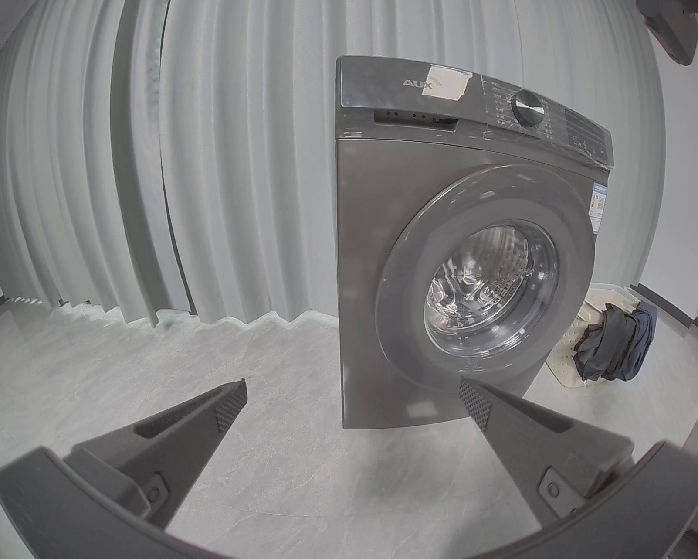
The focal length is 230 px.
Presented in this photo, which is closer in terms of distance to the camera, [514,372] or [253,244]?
[514,372]

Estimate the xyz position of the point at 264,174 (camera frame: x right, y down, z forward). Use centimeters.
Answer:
(-31.9, -39.3, 76.9)

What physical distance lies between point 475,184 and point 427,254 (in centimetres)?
12.4

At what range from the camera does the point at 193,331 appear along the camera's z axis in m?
0.968

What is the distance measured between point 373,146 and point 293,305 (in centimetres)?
86.5

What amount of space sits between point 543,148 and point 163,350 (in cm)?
139.8

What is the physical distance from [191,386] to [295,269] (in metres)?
0.627

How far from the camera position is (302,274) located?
3.288 feet

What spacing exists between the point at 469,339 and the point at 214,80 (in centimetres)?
114.6

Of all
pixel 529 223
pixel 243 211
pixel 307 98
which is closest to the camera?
pixel 529 223

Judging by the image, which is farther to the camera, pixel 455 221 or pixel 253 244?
pixel 253 244

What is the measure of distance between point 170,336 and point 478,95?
1367mm

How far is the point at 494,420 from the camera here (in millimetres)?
70

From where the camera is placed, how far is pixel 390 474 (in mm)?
477

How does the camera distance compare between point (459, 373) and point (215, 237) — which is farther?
point (215, 237)

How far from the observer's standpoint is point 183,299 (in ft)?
3.251

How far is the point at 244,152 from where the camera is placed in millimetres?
753

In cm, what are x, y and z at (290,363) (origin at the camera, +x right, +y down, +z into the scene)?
(-22.5, 32.6, 84.2)

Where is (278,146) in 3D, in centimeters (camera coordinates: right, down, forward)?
(-26.0, -48.8, 73.4)

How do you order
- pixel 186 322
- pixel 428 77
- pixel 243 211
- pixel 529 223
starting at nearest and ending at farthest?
pixel 428 77, pixel 529 223, pixel 243 211, pixel 186 322

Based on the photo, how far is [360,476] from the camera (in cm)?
47.4

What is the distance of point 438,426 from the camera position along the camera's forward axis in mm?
592

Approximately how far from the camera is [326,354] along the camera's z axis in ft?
2.912
